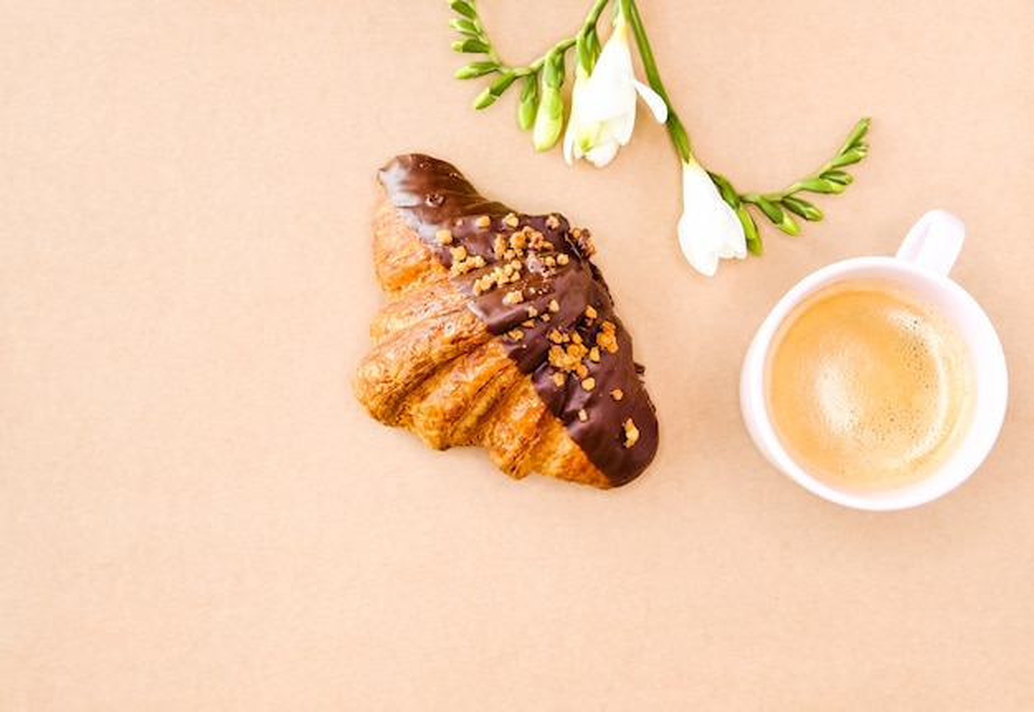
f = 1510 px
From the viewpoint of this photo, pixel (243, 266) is 52.3 cm away.
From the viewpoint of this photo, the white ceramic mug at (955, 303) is 47.9 cm away.
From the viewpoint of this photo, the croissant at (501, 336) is 47.4 cm away.
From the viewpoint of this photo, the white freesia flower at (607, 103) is 50.1 cm away.
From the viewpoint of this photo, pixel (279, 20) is 52.6 cm away.
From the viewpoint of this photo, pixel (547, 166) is 52.5 cm away.
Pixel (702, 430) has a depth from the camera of 52.5 cm.
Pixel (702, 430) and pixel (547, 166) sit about 10.7 cm from each other.
